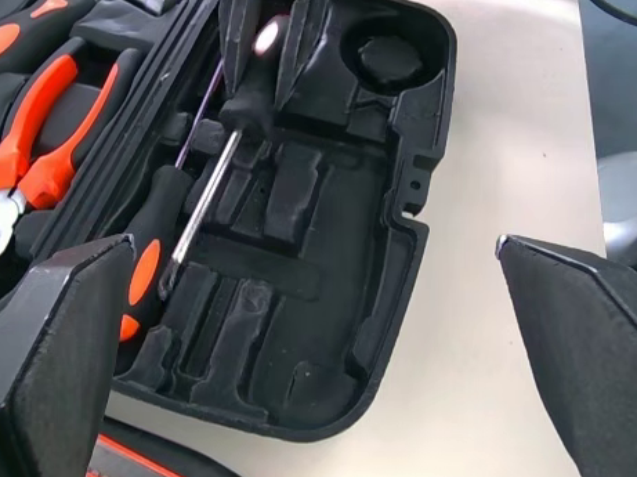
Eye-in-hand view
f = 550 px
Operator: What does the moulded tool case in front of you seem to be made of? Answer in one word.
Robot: Plastic
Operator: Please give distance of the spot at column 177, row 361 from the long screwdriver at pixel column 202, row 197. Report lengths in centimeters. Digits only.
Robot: 7.6
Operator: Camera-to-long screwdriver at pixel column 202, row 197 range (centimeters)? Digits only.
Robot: 24.9
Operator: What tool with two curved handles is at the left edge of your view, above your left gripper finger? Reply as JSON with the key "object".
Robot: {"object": "pliers"}
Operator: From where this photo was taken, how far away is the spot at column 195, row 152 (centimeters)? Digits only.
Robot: 26.1
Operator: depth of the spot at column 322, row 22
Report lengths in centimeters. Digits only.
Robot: 25.5
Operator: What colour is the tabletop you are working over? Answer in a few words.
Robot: Off-white or cream
